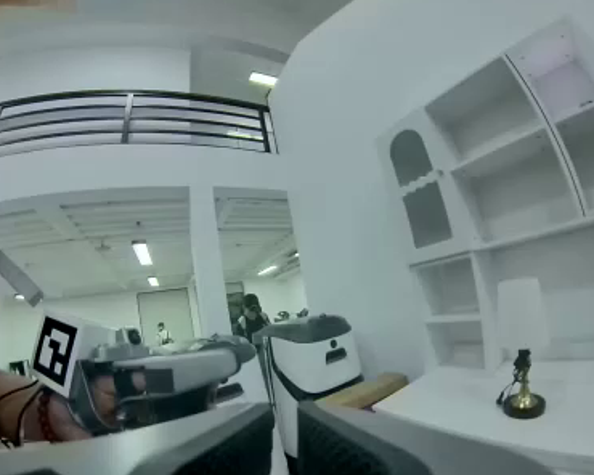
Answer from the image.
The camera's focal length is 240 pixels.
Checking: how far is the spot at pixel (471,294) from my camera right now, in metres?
It's roughly 0.975 metres from the lens.
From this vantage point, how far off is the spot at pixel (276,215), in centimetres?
Around 345.7 centimetres.
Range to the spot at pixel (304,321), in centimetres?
Somewhere near 138.7 centimetres.
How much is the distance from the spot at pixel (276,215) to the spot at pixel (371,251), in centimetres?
approx 211.9 centimetres
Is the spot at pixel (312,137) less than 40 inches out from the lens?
no
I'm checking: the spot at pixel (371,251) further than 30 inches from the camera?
yes
